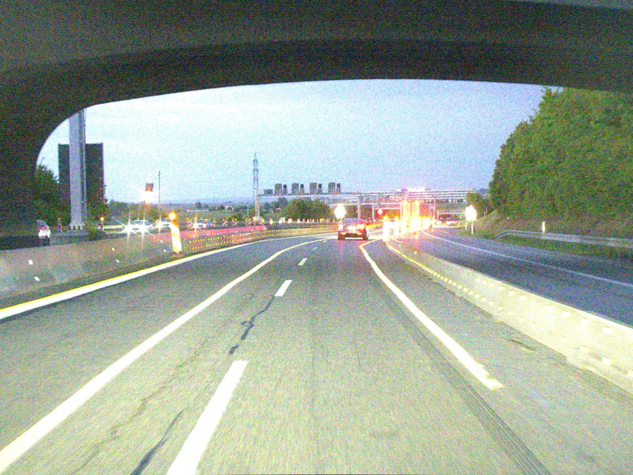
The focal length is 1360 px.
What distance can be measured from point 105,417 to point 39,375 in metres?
2.77

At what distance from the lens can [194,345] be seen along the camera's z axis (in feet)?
50.5

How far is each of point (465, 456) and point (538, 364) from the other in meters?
5.46

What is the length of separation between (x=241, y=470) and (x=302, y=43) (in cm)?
2800

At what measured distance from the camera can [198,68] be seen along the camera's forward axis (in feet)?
134

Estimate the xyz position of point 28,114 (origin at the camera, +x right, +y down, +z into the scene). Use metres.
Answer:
(-7.83, -3.33, 36.89)

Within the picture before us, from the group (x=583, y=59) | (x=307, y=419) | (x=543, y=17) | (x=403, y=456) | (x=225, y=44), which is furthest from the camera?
(x=583, y=59)

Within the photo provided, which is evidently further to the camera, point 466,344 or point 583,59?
point 583,59

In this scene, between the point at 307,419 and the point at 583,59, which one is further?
the point at 583,59

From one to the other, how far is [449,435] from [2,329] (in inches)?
360

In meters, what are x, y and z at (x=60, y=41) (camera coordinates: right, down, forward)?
(-6.04, -4.58, 31.95)

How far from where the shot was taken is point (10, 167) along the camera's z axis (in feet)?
119

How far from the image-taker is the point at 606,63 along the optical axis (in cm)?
4771

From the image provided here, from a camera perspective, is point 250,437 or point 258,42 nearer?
point 250,437

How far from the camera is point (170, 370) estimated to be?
13026 millimetres

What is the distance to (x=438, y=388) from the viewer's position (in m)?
11.8

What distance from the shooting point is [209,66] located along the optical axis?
135 ft

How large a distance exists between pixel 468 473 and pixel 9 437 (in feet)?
10.5

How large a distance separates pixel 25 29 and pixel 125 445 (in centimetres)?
2422

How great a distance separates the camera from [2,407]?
10537 millimetres

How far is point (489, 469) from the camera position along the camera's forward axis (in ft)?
26.9

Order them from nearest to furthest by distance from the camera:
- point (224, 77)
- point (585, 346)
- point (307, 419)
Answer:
point (307, 419)
point (585, 346)
point (224, 77)

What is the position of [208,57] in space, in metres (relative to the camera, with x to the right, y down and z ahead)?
(-3.26, -5.42, 41.08)
